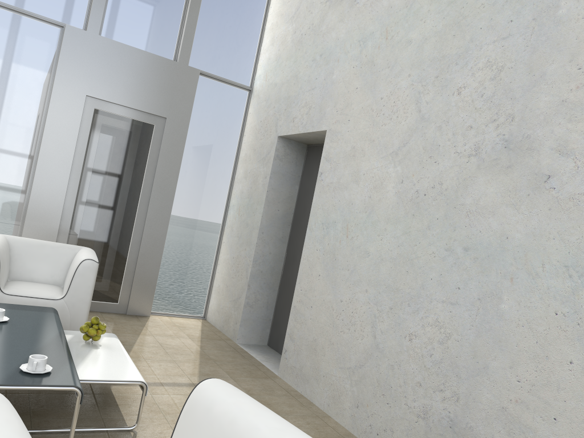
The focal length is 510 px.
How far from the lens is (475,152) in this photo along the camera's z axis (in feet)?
9.31

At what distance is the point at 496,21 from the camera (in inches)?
113

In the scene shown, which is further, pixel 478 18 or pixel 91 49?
pixel 91 49

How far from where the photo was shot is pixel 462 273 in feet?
9.08

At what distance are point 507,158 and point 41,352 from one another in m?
2.58

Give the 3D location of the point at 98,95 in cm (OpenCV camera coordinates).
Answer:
(-190, -121, 497)

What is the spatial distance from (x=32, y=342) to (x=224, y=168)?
343cm

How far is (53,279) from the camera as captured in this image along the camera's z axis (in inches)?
166

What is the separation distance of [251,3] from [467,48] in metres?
3.45

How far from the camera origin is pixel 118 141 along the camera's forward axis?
512 centimetres

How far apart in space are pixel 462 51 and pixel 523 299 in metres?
1.54

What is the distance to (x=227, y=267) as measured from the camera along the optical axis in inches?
217

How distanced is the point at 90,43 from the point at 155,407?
11.6 feet

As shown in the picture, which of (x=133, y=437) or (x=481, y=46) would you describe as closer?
(x=133, y=437)

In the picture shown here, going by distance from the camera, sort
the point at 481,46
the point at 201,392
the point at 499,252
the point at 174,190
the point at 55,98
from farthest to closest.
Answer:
the point at 174,190 > the point at 55,98 > the point at 481,46 > the point at 499,252 > the point at 201,392

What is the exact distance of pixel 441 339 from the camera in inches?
111

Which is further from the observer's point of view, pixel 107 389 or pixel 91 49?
pixel 91 49

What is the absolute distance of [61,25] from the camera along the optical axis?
4.83m

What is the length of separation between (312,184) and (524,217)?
269 centimetres

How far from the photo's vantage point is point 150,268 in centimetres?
536

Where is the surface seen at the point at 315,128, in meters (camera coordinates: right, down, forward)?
(0.20, -0.80, 4.43)

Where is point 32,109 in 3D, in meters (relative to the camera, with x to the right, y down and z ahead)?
(-2.47, -1.04, 4.80)

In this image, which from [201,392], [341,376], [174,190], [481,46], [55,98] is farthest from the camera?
[174,190]
